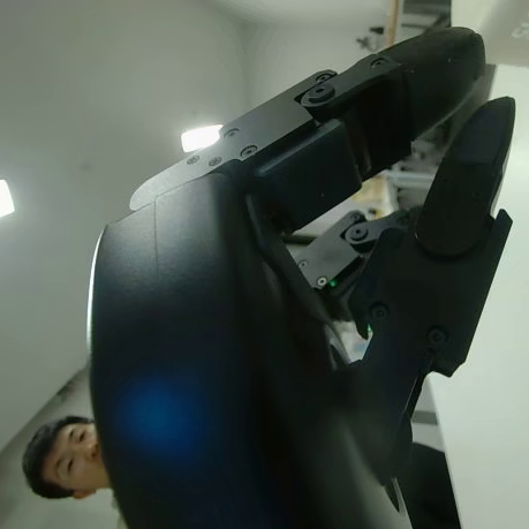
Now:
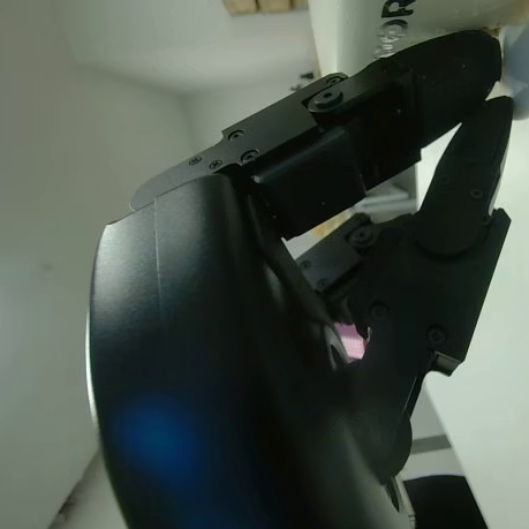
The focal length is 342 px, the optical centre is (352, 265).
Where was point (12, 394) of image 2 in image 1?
[35, 277]
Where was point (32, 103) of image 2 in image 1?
[103, 0]
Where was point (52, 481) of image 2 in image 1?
[56, 364]
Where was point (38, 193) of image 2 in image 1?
[93, 92]
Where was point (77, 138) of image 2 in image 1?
[139, 46]
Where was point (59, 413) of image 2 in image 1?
[75, 305]
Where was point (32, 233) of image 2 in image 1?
[80, 130]
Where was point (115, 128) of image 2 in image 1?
[177, 43]
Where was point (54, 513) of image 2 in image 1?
[53, 393]
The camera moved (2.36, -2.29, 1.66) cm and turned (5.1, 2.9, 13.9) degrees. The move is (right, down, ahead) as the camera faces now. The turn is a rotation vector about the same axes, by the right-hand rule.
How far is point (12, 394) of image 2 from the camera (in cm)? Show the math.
Match in image 1: (35, 277)
Lens distortion: too large to triangulate
Depth ≈ 250.3 cm
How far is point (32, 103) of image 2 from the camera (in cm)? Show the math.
Match in image 1: (103, 0)
Lens distortion: too large to triangulate
Depth ≈ 260.4 cm
